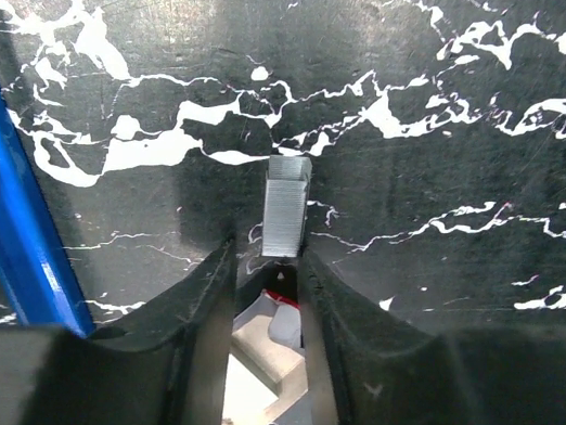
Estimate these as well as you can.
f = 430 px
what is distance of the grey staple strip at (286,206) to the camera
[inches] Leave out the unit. 5.4
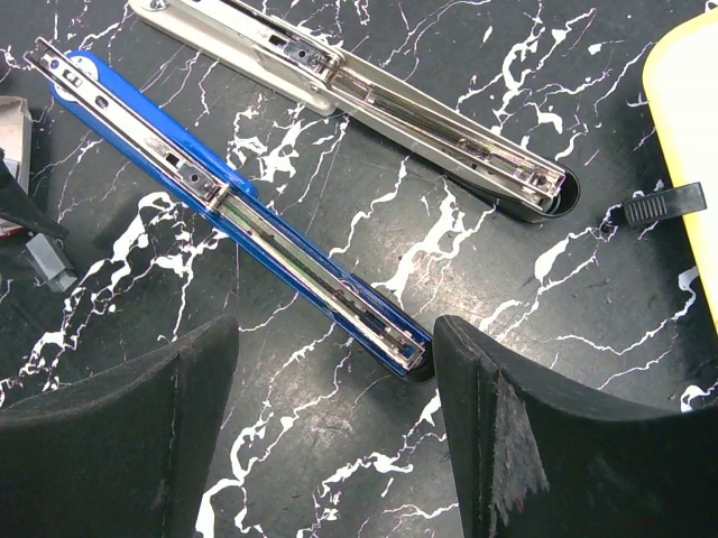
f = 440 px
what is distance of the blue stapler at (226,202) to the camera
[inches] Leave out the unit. 9.1
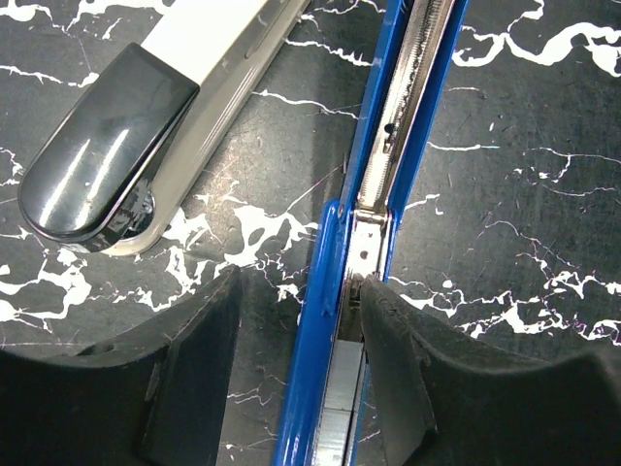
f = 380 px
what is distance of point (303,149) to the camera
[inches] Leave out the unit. 6.9
